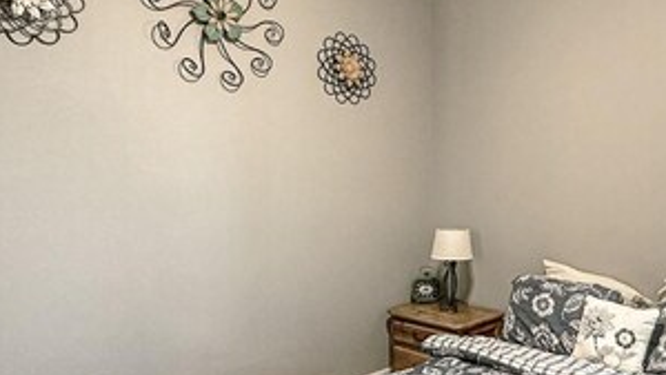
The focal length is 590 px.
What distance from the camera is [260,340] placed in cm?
307

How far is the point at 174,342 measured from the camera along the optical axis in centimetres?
284

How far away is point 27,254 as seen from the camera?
2524 millimetres

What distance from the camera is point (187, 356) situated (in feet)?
9.39

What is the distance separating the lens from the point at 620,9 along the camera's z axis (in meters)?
2.61

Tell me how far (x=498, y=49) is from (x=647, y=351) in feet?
6.07

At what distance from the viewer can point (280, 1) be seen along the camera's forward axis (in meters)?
3.07

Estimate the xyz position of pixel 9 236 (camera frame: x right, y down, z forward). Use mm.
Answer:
(-1123, 183, 2489)

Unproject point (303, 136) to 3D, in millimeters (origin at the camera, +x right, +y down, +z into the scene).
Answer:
(-119, -263, 3178)

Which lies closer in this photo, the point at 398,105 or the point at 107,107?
the point at 107,107

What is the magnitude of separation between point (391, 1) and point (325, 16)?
1.59 ft

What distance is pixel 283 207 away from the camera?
10.2 feet

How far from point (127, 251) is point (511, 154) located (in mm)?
1936

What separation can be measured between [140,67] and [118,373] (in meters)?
1.28

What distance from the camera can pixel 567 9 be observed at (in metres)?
2.85

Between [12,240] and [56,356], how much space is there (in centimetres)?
48

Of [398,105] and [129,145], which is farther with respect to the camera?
[398,105]

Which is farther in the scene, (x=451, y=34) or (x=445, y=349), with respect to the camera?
(x=451, y=34)

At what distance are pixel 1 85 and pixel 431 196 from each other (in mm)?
2193

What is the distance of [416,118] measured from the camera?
3.60 m

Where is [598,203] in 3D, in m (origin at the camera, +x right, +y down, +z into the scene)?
(1.34, 0.08, 2.74)
